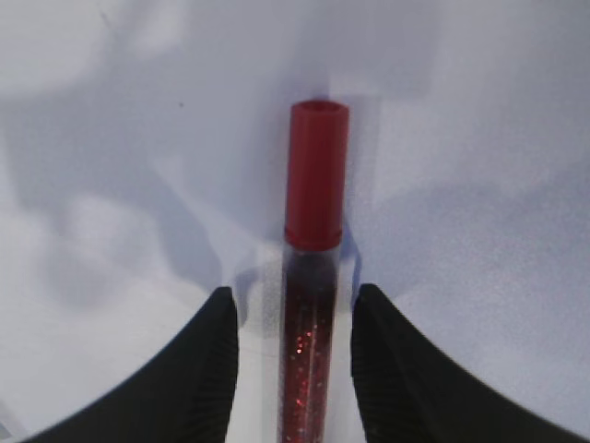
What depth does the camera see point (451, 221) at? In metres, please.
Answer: 0.11 m
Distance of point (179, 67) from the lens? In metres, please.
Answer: 0.10 m
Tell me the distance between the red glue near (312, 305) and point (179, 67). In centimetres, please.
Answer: 6 cm
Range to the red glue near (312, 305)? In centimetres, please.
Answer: 11 cm
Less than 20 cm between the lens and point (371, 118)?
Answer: Yes
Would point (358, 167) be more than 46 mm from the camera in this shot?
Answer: Yes
